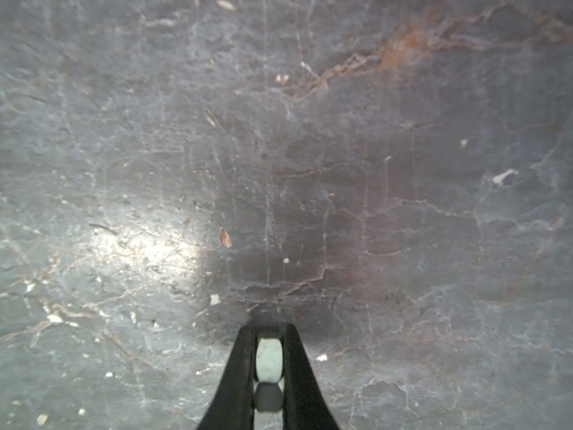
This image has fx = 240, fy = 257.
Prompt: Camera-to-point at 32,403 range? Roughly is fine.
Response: around 10 cm

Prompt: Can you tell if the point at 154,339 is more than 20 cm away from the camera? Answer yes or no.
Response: no

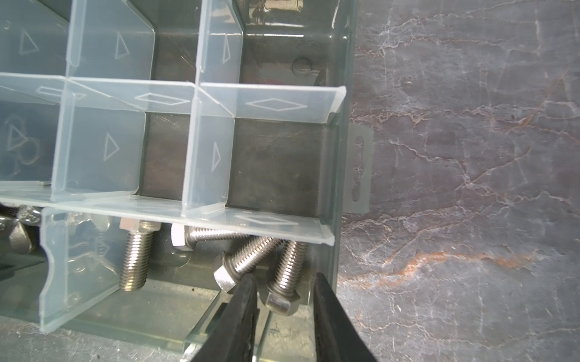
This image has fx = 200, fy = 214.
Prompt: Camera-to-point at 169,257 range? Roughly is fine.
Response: around 16 cm

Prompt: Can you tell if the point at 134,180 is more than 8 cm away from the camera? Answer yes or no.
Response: yes

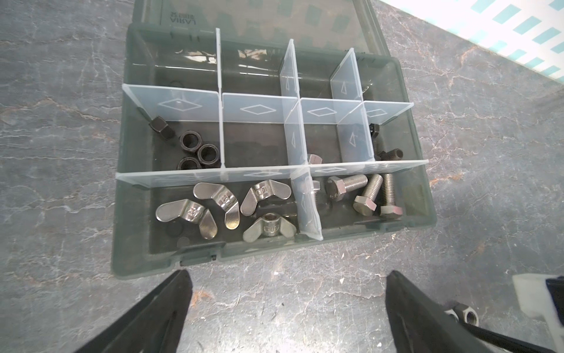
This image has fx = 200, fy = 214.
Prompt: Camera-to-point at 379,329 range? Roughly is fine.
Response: around 22 cm

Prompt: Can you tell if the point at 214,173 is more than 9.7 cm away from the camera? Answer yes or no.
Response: yes

